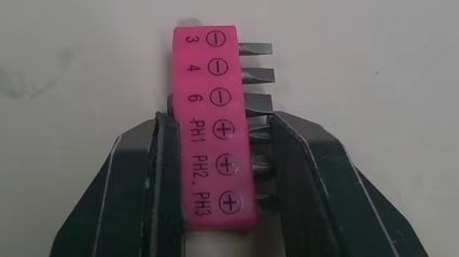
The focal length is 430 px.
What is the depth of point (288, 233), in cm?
8.0
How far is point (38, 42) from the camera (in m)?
0.119
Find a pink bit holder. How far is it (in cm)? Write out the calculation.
Pixel: (212, 126)
Opposite edges: (201, 25), (222, 229)
Apparent span = √((222 − 201)² + (229 − 25)²) = 205 px
True span ≈ 4.7 cm
Depth = focal length × true span ÷ apparent span = 430 × 4.7 ÷ 205 = 9.9 cm
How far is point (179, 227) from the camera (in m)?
0.069
